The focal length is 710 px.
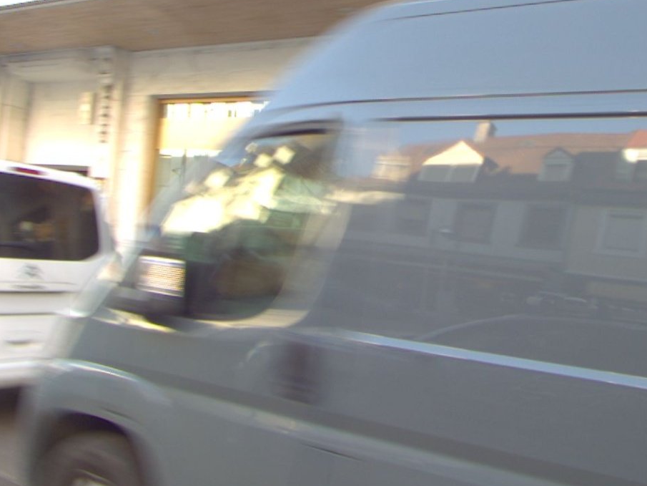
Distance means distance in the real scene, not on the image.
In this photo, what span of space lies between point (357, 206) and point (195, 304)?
822 millimetres

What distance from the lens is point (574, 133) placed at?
192cm

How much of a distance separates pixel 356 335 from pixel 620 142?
96cm

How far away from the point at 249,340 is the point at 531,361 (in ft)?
3.34

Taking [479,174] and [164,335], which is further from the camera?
[164,335]

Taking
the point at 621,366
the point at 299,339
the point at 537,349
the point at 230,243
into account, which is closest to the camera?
the point at 621,366

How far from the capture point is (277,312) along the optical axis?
237 cm

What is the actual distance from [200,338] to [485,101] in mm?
1298

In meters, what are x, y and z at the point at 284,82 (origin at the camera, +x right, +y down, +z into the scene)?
(-0.13, -0.55, 2.58)

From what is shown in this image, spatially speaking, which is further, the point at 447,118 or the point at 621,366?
the point at 447,118

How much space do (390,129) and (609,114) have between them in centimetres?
69

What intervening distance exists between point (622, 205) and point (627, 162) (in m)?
0.11

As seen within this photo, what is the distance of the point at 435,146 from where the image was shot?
7.13 ft

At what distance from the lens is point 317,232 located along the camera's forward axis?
2344 mm

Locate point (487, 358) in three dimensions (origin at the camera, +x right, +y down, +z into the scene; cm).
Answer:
(47, 32, 197)

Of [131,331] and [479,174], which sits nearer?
[479,174]

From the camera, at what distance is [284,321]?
2.40m

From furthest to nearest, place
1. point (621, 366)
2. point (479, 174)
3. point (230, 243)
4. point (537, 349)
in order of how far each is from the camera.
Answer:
point (230, 243) → point (479, 174) → point (537, 349) → point (621, 366)

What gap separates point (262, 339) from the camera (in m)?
2.48

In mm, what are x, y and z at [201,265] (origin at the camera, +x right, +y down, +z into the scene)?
(-462, 86, 2752)

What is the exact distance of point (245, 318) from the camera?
7.88 ft

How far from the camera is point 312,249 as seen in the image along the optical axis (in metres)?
2.42

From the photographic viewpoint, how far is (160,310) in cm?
261
